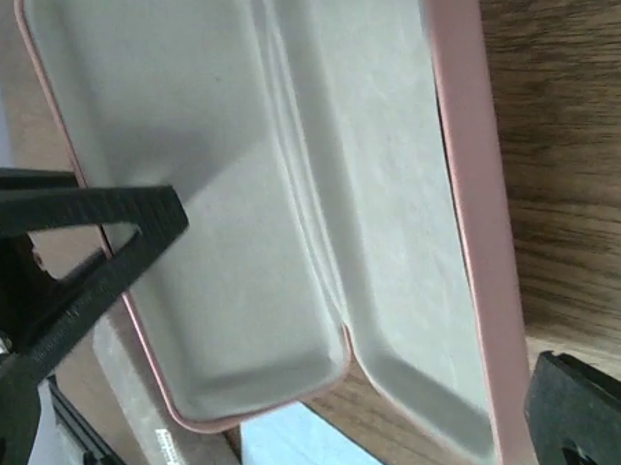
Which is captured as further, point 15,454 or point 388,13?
point 388,13

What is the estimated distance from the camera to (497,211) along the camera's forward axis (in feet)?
0.42

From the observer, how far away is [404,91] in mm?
154

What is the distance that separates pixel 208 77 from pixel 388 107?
0.205ft

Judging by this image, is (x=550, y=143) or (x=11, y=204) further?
(x=550, y=143)

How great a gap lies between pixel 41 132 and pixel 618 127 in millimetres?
522

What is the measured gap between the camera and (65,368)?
0.67 meters

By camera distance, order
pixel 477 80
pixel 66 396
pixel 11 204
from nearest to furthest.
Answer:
pixel 477 80 < pixel 11 204 < pixel 66 396

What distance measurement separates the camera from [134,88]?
17.2 cm

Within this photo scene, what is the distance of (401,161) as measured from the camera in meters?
0.17

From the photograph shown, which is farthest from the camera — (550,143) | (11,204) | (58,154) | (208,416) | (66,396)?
(66,396)

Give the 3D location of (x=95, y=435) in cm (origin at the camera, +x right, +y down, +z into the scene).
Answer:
(-25.4, 23.9, 63.2)

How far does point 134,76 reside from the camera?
0.17m

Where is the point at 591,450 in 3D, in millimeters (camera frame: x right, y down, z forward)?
(43, 33, 88)

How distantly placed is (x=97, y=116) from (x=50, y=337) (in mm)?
71

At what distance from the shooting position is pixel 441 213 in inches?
6.23

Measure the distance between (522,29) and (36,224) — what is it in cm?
15.2

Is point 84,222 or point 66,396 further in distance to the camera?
point 66,396

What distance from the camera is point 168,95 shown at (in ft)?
0.58

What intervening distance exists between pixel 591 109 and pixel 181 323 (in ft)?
0.50

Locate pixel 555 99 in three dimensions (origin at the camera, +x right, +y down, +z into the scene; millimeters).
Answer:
(72, -39, 159)

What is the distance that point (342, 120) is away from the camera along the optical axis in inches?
7.12

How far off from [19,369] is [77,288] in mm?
67
